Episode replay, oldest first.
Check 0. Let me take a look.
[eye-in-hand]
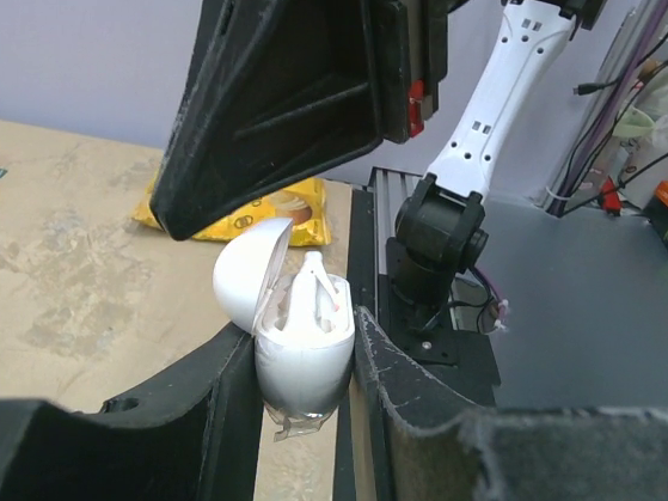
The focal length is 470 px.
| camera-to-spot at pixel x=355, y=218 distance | 67.5 cm |
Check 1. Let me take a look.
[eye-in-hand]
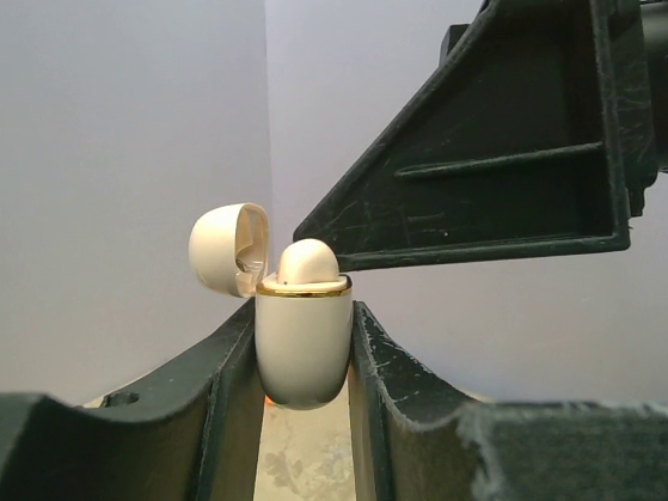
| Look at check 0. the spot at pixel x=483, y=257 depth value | 63.6 cm |
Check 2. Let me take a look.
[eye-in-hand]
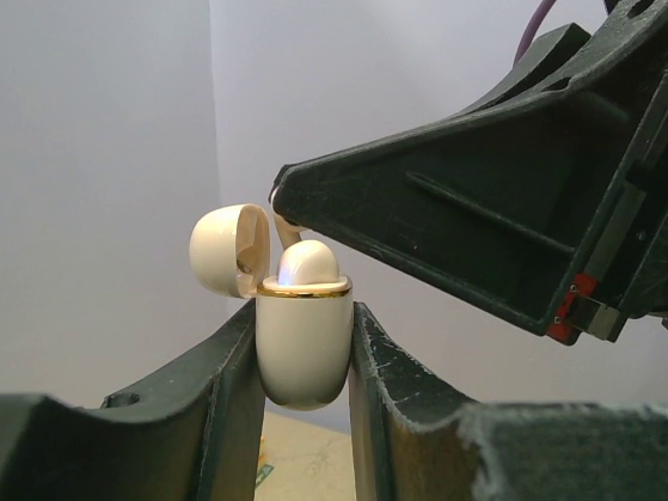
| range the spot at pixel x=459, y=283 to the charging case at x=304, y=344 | 5.0 cm |
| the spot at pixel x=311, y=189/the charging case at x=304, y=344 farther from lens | the spot at pixel x=311, y=189 |
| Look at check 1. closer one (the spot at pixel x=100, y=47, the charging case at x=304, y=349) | the charging case at x=304, y=349 |
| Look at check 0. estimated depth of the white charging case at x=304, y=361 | 10.4 cm |
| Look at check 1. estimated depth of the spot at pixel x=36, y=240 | 58.9 cm |
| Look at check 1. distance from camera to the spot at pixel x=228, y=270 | 10.8 cm |
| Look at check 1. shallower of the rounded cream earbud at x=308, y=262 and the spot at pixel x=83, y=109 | the rounded cream earbud at x=308, y=262 |
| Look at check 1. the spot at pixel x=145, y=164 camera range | 69.1 cm |
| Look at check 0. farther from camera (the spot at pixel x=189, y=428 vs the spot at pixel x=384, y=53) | the spot at pixel x=384, y=53 |
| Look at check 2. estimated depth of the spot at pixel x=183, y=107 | 80.6 cm |
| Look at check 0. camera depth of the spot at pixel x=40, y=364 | 40.7 cm |
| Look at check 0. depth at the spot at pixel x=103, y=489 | 4.5 cm |
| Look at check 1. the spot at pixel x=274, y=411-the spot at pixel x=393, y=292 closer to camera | the spot at pixel x=274, y=411 |
